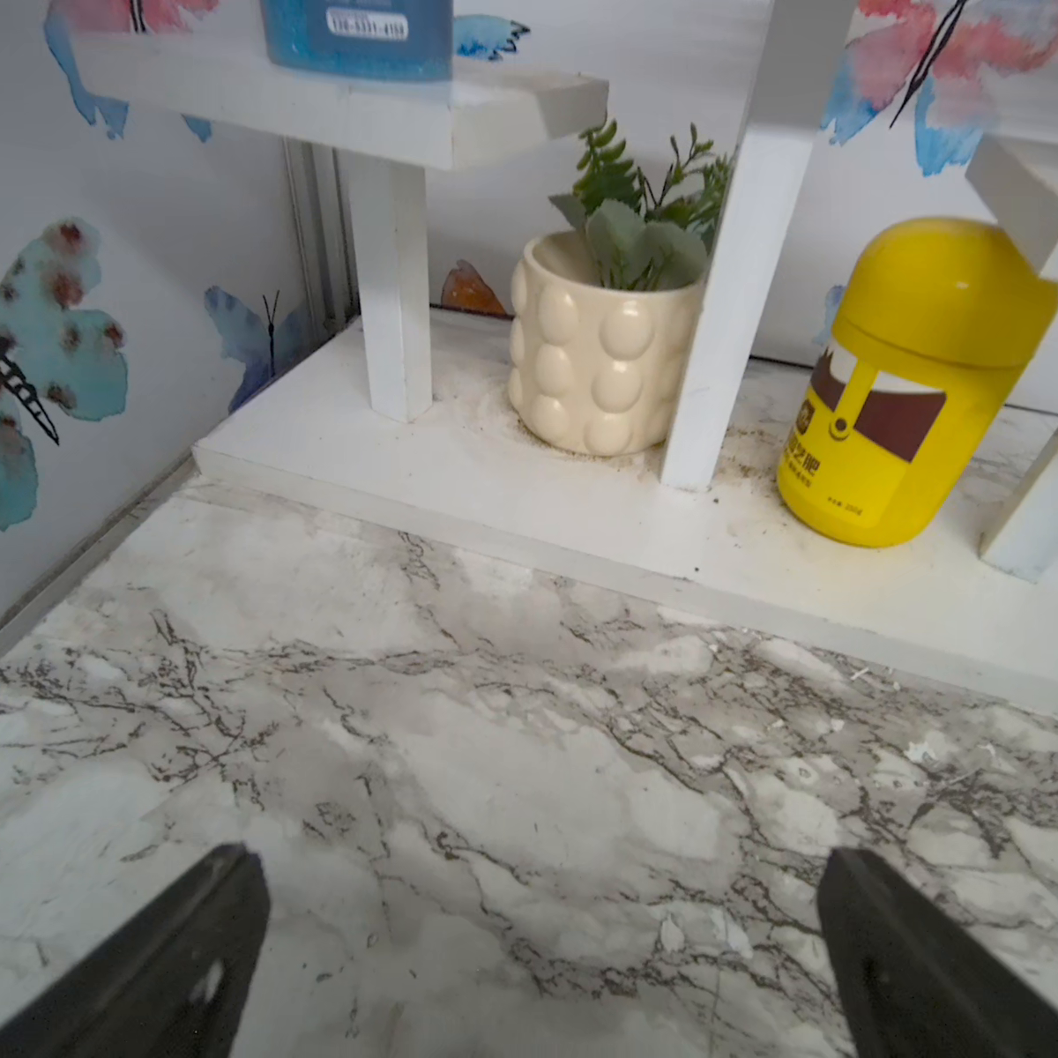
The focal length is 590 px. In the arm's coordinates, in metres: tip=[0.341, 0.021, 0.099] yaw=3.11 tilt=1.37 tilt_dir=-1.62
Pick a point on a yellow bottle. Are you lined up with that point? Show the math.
Yellow bottle: at (896, 383)
Where the gripper would land if lowered vertically: (508, 1044)
Error right in the image ≈ 0.138 m
Error up in the image ≈ 0.172 m
Image right, in the arm's axes = (cos(yaw), sin(yaw)) = (cos(3.11), sin(3.11)) = (-1.000, 0.032)
Image up, in the arm's axes = (-sin(yaw), cos(yaw)) = (-0.032, -1.000)
Move = error right × image right + error up × image up = 0.138 × (-1.000, 0.032) + 0.172 × (-0.032, -1.000) = (-0.144, -0.168) m
Goal = tip + move = (0.341, 0.021) + (-0.144, -0.168) = (0.197, -0.147) m
Length of the move = √((-0.144)² + (-0.168)²) = 0.221 m
Lined up (within 0.02 m)? 0.221 ≥ 0.02, so no
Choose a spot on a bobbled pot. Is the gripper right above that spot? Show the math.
Bobbled pot: at (600, 358)
Where the gripper would land if lowered vertically: (508, 1044)
Error right in the image ≈ 0.029 m
Error up in the image ≈ 0.222 m
Image right, in the arm's axes = (cos(yaw), sin(yaw)) = (cos(3.11), sin(3.11)) = (-1.000, 0.032)
Image up, in the arm's axes = (-sin(yaw), cos(yaw)) = (-0.032, -1.000)
Move = error right × image right + error up × image up = 0.029 × (-1.000, 0.032) + 0.222 × (-0.032, -1.000) = (-0.036, -0.221) m
Goal = tip + move = (0.341, 0.021) + (-0.036, -0.221) = (0.305, -0.200) m
Length of the move = √((-0.036)² + (-0.221)²) = 0.224 m
Lined up (within 0.02 m)? 0.224 ≥ 0.02, so no
